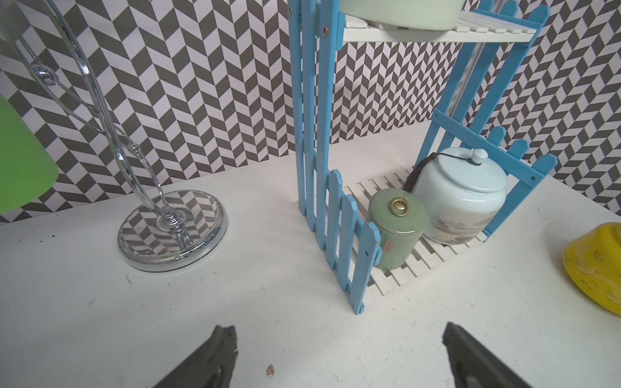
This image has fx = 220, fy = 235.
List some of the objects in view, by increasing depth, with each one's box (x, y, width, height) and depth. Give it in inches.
1. blue white wooden shelf: [343, 11, 194, 32]; 8.9 in
2. green ceramic jar: [365, 189, 62, 81]; 11.4 in
3. white ceramic jar: [412, 148, 95, 97]; 12.3 in
4. chrome table lamp: [0, 0, 227, 272]; 13.0 in

